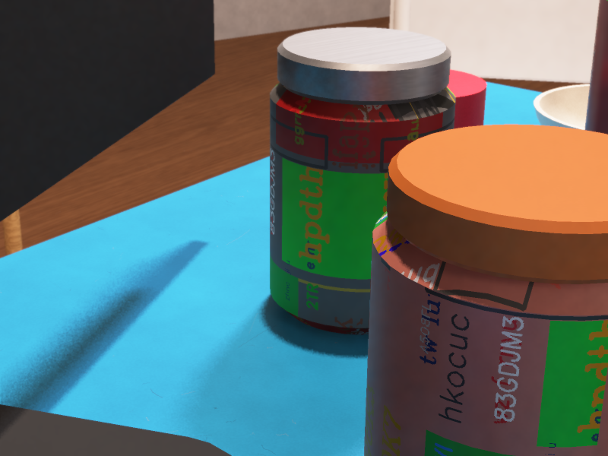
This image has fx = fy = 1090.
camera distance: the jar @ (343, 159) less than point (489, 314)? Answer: no
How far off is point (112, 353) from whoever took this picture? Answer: It's roughly 16.4in from the lens.
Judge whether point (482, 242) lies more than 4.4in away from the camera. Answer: yes
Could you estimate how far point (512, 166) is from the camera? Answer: 10.7in or so.
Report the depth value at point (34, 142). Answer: It's roughly 13.5in from the lens.
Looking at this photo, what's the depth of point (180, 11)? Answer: Roughly 17.5in from the viewpoint.
